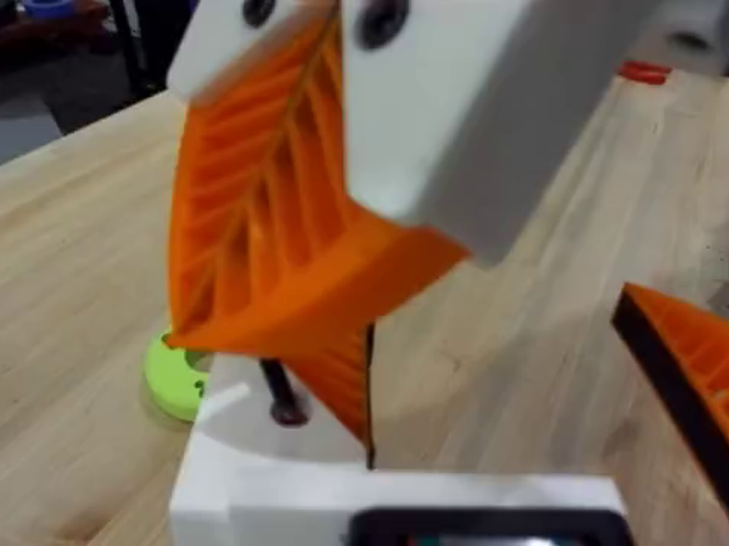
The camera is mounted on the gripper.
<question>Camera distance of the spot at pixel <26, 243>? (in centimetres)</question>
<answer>roughly 48.9 centimetres</answer>
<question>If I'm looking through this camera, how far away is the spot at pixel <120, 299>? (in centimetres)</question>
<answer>roughly 43.3 centimetres</answer>
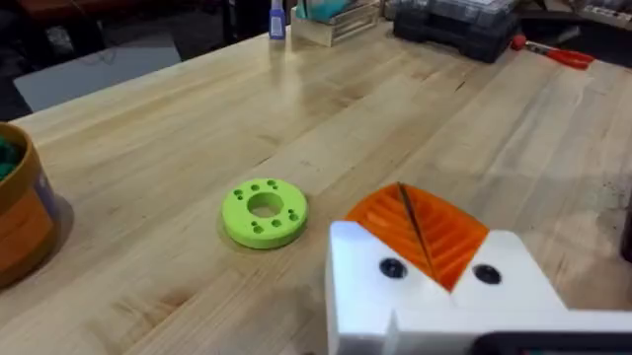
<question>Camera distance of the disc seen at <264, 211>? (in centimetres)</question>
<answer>roughly 39.4 centimetres</answer>
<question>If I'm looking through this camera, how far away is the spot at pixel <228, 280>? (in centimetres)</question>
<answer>roughly 33.2 centimetres</answer>
